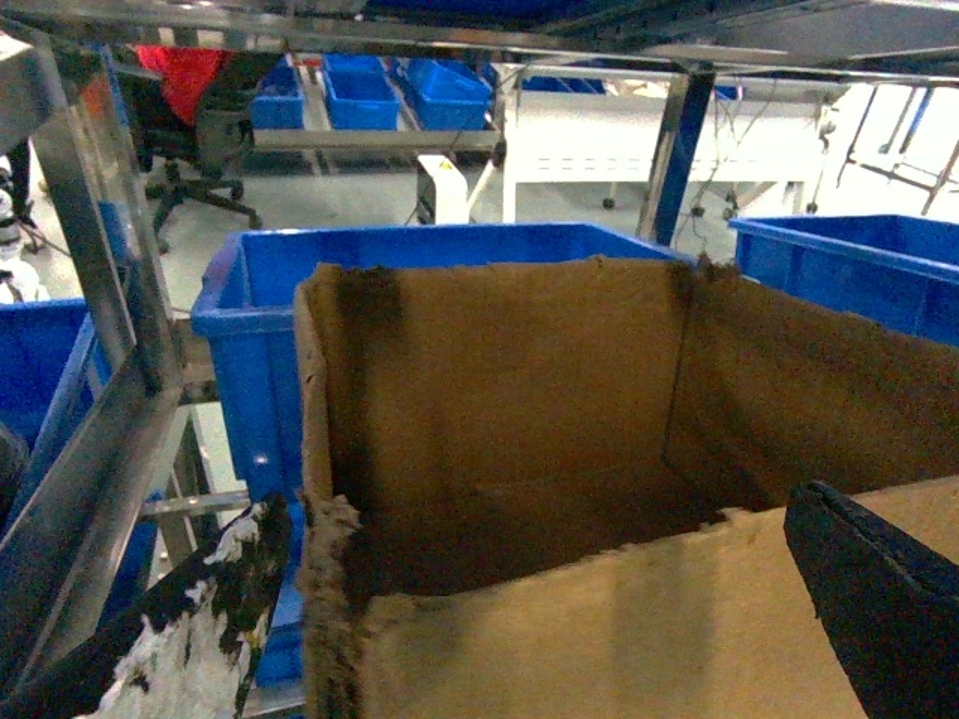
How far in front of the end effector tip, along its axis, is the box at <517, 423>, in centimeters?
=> roughly 31.9 cm
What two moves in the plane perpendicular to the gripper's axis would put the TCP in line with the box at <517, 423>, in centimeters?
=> right by 1.2 cm / down by 21.0 cm
